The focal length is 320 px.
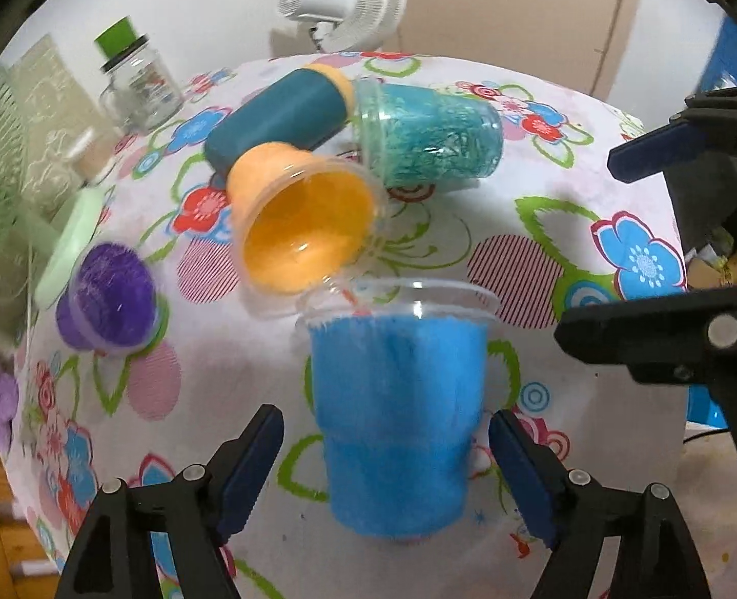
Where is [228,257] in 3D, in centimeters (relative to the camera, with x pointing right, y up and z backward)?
(-9.3, 2.9, -19.4)

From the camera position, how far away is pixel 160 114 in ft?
1.01

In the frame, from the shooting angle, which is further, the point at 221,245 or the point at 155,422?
the point at 221,245

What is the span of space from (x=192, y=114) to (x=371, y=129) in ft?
1.07

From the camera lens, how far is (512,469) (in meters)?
0.08

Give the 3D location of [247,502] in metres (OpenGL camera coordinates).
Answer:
(-0.036, -0.058, -0.073)

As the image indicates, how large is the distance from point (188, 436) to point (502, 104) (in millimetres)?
350

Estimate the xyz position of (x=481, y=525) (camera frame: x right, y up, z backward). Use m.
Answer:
(0.052, -0.105, -0.113)

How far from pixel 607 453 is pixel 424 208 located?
177 mm

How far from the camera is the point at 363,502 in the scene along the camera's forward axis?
86 millimetres

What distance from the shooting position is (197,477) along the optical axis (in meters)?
0.07

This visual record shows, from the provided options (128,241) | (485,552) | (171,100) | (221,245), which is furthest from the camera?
(171,100)

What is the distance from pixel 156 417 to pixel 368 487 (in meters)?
0.15

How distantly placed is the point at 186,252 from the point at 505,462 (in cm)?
23.2

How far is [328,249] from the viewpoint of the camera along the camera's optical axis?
6.66 inches

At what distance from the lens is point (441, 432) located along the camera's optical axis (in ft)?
0.28

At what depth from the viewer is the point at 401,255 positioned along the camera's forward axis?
0.575ft

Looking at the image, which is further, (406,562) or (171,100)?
(171,100)

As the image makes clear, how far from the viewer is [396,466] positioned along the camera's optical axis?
0.272 feet

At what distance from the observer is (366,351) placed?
0.09 metres

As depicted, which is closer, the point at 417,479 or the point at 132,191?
the point at 417,479

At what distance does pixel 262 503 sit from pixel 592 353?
159 mm

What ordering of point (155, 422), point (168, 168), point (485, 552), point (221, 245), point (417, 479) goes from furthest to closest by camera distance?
point (168, 168)
point (221, 245)
point (155, 422)
point (485, 552)
point (417, 479)
